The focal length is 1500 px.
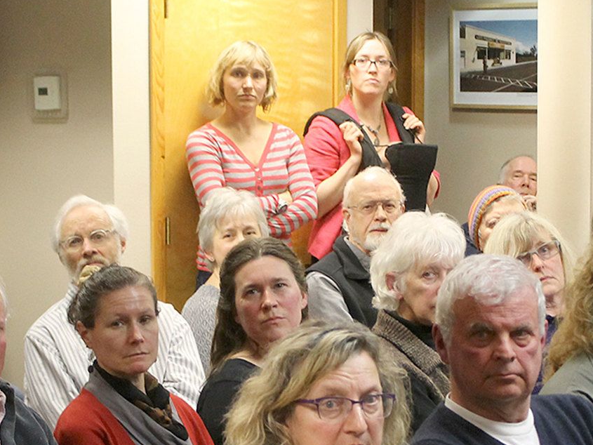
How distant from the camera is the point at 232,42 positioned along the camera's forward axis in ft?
20.3

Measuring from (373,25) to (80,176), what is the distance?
302cm

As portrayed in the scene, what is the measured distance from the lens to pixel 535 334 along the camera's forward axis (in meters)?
2.75

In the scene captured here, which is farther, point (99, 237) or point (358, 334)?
point (99, 237)

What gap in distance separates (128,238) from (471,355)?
3.19 m

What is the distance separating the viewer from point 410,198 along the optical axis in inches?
246

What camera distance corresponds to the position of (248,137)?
19.7 ft

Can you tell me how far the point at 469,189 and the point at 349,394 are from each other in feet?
19.9

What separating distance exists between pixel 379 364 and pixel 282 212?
10.8 feet

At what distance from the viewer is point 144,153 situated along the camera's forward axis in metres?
5.90

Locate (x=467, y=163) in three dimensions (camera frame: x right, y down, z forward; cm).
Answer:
(97, -33, 848)

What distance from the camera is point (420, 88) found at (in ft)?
28.3

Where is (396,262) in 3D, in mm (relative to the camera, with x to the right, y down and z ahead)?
(258, 104, 3850)

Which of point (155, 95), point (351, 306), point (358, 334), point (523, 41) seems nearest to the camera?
point (358, 334)

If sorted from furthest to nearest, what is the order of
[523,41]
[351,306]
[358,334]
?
[523,41] → [351,306] → [358,334]

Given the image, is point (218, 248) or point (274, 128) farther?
point (274, 128)

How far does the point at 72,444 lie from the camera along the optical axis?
3.14 m

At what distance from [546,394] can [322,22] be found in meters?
3.77

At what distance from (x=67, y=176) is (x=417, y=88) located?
10.4ft

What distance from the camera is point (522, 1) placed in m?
8.18

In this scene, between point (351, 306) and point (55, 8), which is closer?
point (351, 306)

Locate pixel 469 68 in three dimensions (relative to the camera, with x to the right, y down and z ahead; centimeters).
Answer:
(97, -86, 844)

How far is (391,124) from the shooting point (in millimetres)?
6548
